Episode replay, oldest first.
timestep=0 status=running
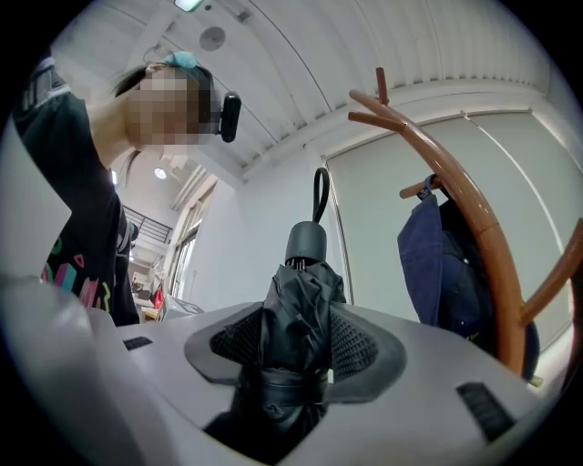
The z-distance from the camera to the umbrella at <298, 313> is 9.3 centimetres.
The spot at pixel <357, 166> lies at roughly 110.2 centimetres from the camera.
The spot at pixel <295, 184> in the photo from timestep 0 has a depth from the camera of 123.1 centimetres.
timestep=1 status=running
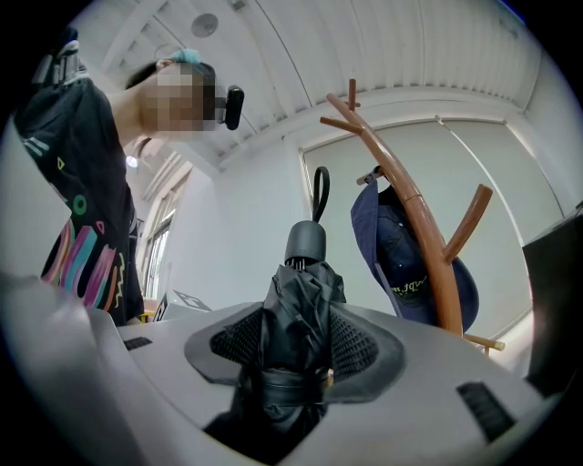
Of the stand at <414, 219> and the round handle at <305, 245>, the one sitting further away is the stand.
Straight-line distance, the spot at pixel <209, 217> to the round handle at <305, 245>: 168.5 centimetres.
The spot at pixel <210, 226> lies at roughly 140.2 centimetres from the camera.
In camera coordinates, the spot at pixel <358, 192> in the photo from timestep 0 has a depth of 101.6 centimetres.
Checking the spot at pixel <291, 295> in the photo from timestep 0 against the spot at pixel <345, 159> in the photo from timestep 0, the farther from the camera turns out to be the spot at pixel <345, 159> in the photo from timestep 0.
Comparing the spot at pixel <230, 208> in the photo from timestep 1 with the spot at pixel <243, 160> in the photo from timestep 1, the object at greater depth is the spot at pixel <243, 160> in the photo from timestep 1.
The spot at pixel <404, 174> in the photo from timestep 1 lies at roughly 17.6 centimetres from the camera.
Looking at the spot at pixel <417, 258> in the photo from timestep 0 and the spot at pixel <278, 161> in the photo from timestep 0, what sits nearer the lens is the spot at pixel <417, 258> in the photo from timestep 0.
